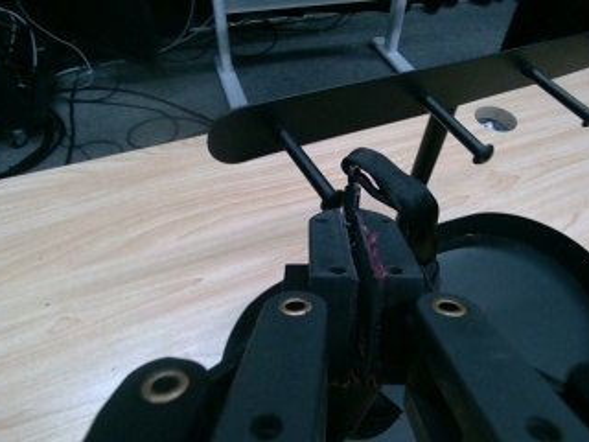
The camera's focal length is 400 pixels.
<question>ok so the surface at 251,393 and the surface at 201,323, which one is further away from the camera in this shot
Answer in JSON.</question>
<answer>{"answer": "surface at 201,323"}</answer>
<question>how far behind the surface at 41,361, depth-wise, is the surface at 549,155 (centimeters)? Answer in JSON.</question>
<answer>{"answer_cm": 14.2}</answer>
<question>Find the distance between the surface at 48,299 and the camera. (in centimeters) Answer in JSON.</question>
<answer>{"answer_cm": 30.8}</answer>
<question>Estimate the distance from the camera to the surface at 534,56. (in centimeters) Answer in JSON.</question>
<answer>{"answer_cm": 18.2}</answer>
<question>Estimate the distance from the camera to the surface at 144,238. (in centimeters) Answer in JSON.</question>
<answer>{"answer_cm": 34.5}</answer>
